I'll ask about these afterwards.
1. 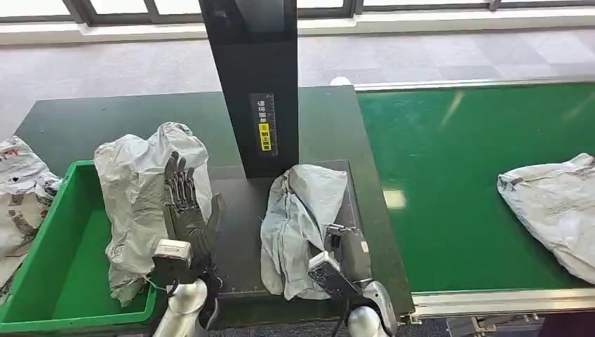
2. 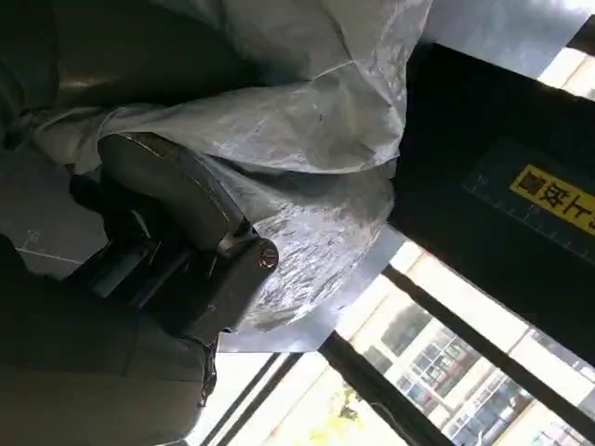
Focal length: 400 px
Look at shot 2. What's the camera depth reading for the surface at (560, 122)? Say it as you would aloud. Three hundred thirty-seven millimetres.
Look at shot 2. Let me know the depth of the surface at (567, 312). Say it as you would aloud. Two hundred ninety-two millimetres.
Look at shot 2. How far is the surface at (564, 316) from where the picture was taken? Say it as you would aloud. Two hundred ninety-two millimetres.
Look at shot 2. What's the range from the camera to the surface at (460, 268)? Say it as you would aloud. Three hundred thirty-three millimetres.
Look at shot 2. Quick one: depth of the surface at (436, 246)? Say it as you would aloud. Three hundred forty-seven millimetres.
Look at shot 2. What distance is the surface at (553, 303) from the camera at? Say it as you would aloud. Two hundred ninety-seven millimetres.
